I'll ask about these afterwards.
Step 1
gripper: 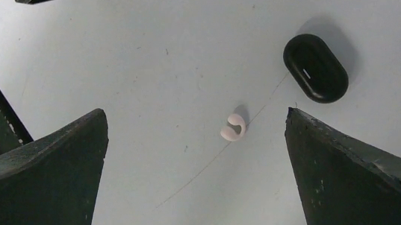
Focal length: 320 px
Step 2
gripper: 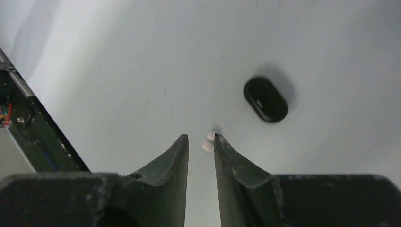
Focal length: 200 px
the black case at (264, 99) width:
38 mm
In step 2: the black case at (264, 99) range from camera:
254 mm
